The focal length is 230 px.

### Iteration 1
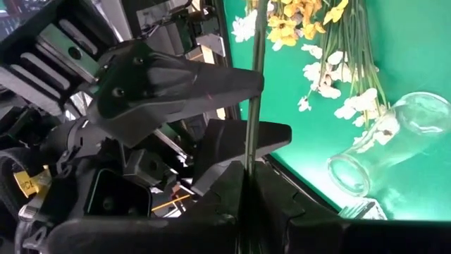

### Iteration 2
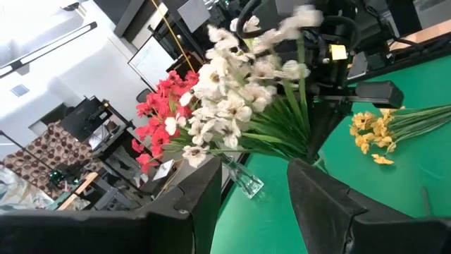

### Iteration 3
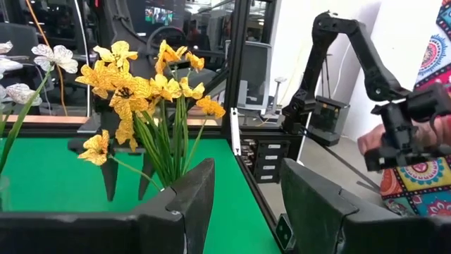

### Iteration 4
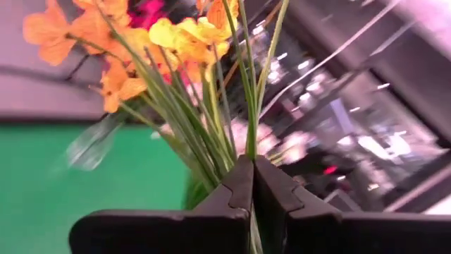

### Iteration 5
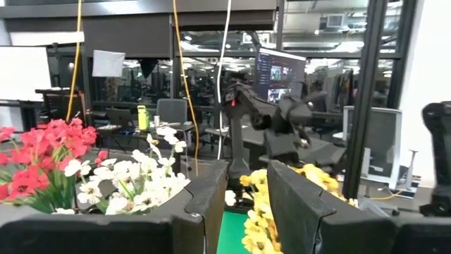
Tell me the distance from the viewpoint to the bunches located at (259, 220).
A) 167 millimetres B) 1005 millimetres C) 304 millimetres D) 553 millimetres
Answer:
C
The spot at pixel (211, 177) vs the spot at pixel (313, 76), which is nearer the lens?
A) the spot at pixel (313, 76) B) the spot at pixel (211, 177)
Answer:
B
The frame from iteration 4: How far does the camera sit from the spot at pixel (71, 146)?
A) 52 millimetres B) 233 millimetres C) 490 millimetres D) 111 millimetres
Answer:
C
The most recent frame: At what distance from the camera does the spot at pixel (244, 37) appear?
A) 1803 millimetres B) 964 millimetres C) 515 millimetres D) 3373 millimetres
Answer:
D
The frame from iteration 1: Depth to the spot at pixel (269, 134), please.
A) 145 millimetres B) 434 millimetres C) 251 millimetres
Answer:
A
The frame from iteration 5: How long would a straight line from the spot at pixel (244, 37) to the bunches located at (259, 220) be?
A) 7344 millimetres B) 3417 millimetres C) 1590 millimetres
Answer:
B
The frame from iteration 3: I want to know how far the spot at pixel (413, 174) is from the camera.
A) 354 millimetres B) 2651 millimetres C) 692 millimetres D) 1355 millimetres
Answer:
D
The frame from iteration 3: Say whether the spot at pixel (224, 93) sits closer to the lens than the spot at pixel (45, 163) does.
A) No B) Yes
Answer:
A
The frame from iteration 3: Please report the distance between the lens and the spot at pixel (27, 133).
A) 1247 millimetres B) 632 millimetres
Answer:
B
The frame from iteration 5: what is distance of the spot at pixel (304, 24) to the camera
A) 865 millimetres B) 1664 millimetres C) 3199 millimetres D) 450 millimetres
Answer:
C
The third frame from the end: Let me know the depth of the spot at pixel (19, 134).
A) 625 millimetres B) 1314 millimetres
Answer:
A
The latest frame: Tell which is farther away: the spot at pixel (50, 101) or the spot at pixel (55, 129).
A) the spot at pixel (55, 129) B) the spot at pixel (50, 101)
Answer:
B
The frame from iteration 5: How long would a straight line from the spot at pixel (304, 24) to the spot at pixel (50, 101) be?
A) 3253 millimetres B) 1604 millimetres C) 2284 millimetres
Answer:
A
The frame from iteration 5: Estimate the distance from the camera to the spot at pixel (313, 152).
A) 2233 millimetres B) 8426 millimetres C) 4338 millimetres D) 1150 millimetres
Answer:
D
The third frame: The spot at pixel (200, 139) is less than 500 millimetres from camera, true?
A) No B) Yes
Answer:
A
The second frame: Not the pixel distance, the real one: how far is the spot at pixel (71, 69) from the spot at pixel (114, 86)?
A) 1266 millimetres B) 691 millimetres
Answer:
B
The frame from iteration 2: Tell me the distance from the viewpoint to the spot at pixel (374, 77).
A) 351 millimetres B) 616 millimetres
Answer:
B
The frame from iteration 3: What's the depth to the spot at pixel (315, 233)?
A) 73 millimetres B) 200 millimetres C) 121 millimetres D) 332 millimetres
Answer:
A
